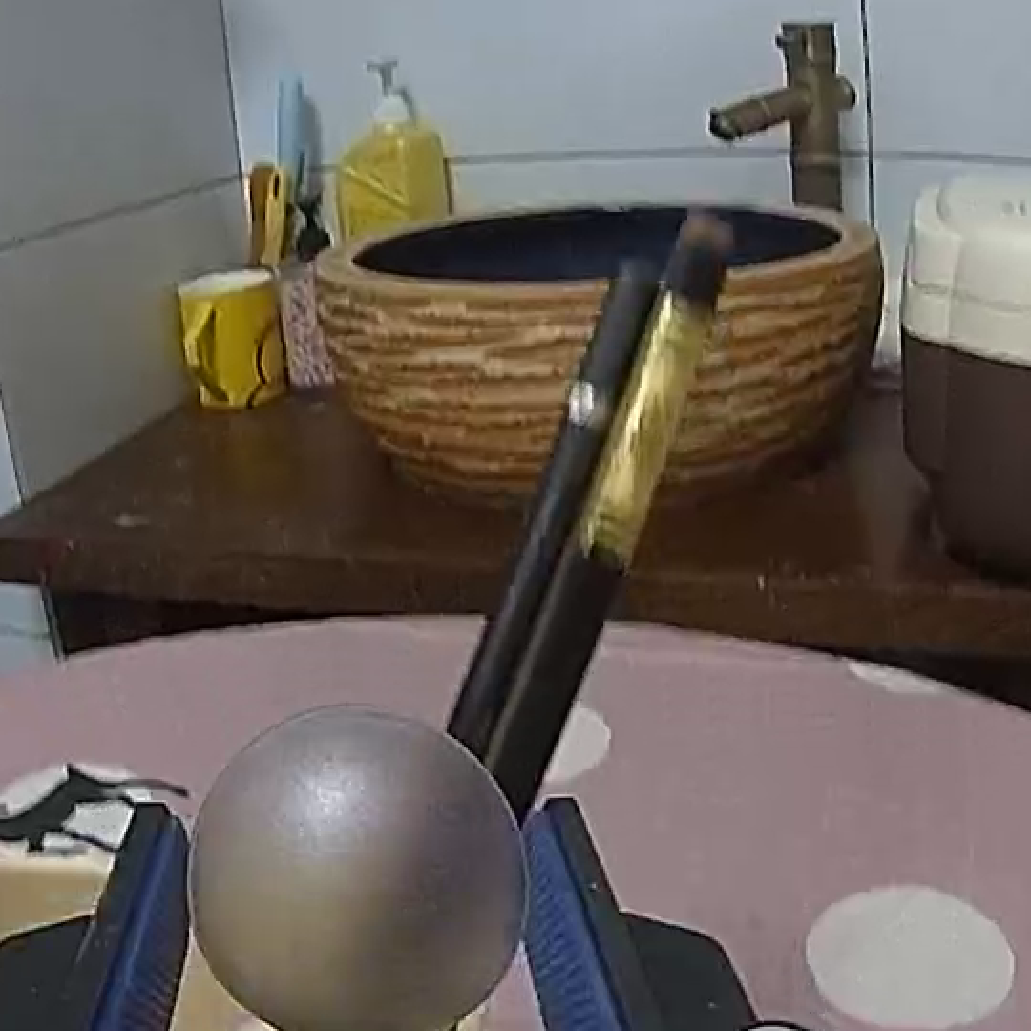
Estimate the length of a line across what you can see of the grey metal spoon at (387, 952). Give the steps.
Real size ≈ 3.1 cm
Opposite edges: (259, 1016), (522, 886)
Apparent size = √((522 - 259)² + (1016 - 886)²) = 293 px
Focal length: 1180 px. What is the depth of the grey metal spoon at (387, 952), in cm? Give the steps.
Distance = focal length · real size / apparent size = 1180 · 3.1 / 293 = 12.5 cm
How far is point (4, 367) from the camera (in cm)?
82.8
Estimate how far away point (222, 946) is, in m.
0.119
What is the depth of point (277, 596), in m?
0.705
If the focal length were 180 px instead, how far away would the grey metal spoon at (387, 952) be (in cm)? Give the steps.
Distance = focal length · real size / apparent size = 180 · 3.1 / 293 = 1.9 cm
